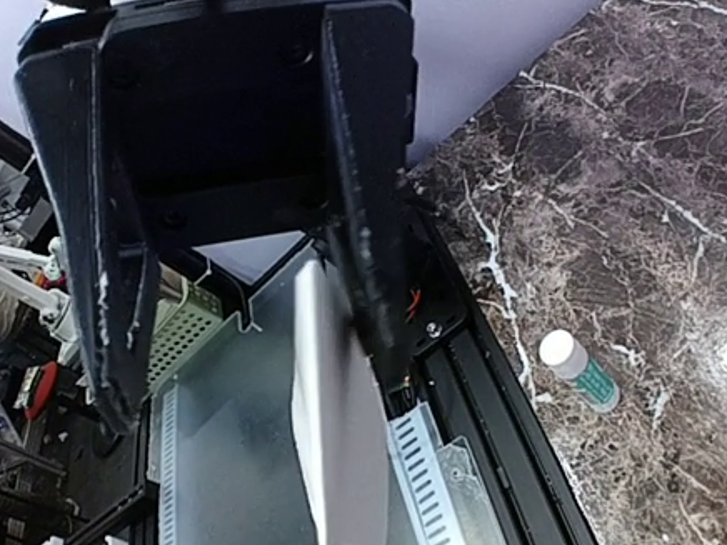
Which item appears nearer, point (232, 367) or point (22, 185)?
point (232, 367)

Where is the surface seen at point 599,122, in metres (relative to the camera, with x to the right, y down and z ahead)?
(0.231, -0.146, 0.515)

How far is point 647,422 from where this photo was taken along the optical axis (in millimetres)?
343

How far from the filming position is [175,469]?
70.4 cm

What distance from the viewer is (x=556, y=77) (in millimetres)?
594

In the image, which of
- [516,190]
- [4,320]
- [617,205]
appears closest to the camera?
[617,205]

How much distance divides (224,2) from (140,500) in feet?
2.393

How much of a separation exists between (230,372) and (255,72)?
2.140 ft

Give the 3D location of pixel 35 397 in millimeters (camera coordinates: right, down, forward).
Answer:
(-1634, 626, 2490)

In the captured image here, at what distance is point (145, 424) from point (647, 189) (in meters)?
0.769

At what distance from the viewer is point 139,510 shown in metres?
0.693

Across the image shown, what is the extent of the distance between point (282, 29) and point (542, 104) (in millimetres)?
531

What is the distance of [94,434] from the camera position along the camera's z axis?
293.0 cm

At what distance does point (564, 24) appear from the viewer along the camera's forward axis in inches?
25.43

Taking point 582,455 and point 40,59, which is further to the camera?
point 582,455

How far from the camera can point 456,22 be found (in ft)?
2.053

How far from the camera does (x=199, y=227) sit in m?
0.154

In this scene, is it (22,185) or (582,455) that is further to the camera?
(22,185)

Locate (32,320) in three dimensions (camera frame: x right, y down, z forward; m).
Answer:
(-1.882, 0.272, 2.876)

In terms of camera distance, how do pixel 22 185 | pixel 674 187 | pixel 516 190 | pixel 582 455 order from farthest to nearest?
pixel 22 185 > pixel 516 190 > pixel 674 187 > pixel 582 455

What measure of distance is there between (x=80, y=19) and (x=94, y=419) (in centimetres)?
342.6

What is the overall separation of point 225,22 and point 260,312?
0.662 meters

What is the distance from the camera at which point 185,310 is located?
2.560 feet
